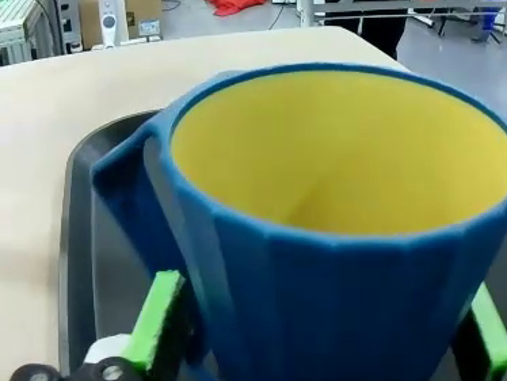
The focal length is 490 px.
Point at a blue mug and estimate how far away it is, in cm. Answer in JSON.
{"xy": [332, 204], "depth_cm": 13.4}
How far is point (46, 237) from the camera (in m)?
0.24
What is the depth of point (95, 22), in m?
2.81
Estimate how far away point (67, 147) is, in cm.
32.5
